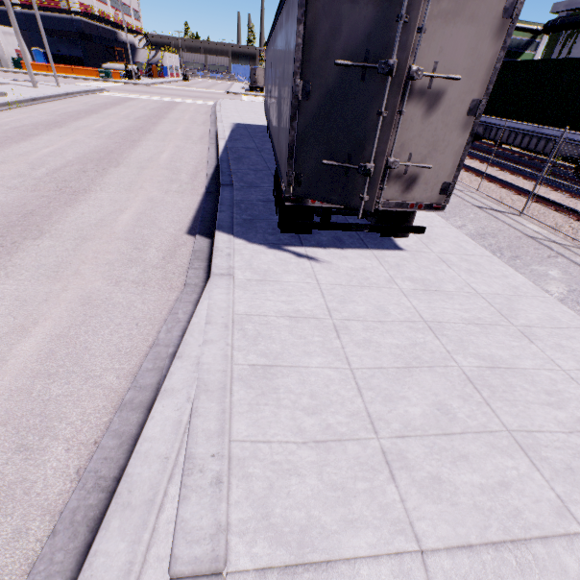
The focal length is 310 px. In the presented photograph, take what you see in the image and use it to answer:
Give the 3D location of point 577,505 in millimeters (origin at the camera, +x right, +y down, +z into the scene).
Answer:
(2186, 1640, 2253)

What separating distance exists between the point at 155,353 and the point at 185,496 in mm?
1728

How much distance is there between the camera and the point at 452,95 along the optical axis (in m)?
4.21

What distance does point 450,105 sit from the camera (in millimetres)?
4271

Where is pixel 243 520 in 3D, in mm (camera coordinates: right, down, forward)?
(-311, 1555, 2037)

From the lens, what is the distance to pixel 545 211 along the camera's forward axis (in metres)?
8.61

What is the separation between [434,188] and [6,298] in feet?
21.0

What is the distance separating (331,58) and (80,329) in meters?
4.47

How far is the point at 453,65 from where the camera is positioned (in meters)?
4.02

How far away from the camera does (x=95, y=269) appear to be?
4.93 metres

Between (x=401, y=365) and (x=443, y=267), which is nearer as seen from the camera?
(x=401, y=365)

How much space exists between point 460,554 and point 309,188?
4.28 metres

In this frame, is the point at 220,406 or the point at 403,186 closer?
the point at 220,406

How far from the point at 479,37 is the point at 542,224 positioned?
6116 millimetres

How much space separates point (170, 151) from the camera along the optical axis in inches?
481

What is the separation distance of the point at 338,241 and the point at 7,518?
5369 mm

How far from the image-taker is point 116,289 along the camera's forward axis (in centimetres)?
453

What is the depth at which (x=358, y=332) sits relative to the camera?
12.2 feet

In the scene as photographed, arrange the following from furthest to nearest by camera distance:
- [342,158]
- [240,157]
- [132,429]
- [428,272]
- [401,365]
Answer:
[240,157] → [428,272] → [342,158] → [401,365] → [132,429]

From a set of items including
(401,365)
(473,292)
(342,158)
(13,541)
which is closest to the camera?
(13,541)

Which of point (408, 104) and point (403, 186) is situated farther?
point (403, 186)

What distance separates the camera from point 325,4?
351 cm

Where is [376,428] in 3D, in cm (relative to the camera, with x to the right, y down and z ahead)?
(77, 123, 267)
